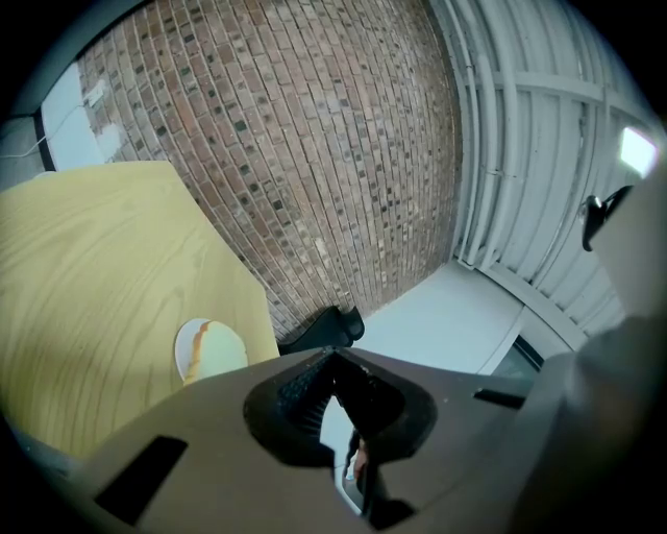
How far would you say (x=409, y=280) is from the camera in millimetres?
1629

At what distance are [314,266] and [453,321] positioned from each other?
151.8 centimetres

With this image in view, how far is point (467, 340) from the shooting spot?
1.179 m

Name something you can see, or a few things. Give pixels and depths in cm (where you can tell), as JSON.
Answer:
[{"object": "bread", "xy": [216, 354], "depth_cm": 22.6}, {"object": "plate", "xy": [184, 349]}]

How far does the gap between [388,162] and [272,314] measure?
127.2 centimetres

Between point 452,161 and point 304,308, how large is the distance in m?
1.781

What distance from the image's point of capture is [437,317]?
1442 millimetres

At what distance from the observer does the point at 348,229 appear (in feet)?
3.188

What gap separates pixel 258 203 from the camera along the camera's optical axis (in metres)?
0.680

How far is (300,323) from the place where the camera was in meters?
1.247

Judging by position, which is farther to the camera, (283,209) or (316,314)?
(316,314)

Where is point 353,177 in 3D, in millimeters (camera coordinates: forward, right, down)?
(804, 109, -502)

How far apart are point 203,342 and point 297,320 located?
1.045 meters

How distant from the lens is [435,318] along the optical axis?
144.5 cm

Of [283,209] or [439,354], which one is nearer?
[283,209]

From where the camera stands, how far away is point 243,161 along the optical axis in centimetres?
55.2

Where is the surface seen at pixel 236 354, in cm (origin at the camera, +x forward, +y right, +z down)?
(27.8, -20.8, 18.3)

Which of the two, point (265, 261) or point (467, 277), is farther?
point (467, 277)
